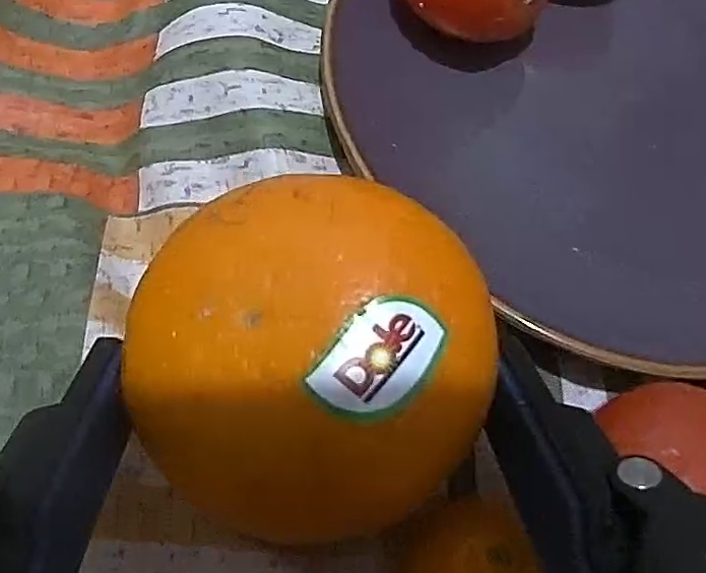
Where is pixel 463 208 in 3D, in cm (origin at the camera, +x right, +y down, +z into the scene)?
(2.7, -1.8, 15.0)

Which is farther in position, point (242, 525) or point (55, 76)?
point (55, 76)

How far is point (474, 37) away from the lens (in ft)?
0.551

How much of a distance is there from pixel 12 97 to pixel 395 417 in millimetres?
150

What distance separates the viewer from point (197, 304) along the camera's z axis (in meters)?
0.093

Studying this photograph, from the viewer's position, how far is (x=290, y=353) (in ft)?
0.284

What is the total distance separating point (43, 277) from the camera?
0.449 feet

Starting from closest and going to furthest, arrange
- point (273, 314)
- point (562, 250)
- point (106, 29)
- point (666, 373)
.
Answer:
point (273, 314) → point (666, 373) → point (562, 250) → point (106, 29)

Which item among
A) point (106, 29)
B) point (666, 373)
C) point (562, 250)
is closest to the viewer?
point (666, 373)

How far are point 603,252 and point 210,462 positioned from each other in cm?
11.3

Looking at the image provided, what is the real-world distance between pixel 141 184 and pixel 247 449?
0.311ft

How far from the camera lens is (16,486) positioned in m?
0.074

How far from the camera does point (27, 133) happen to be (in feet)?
0.520

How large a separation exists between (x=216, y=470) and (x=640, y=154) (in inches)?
5.81

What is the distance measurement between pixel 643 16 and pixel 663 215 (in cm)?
8.5

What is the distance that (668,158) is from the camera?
169 mm

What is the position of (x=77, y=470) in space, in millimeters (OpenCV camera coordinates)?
(-39, 28, 83)

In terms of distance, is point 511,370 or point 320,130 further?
point 320,130

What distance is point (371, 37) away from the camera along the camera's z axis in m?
0.168

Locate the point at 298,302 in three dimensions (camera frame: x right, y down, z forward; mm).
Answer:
(-8, 2, 89)

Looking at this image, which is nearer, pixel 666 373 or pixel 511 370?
pixel 511 370

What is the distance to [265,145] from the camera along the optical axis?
155 millimetres
